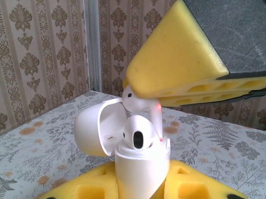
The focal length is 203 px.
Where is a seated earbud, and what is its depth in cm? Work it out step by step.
Pixel: (138, 132)
Edges: (131, 117), (146, 148)
Size in pixels = √((146 − 131)² + (148 − 117)²) = 34 px
Real size ≈ 1.2 cm
Depth = focal length × real size ÷ size in pixels = 203 × 1.2 ÷ 34 = 7.2 cm
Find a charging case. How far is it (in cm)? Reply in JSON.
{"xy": [140, 182], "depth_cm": 6.9}
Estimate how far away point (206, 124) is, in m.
0.63
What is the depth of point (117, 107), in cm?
9.1
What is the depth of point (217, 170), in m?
0.45
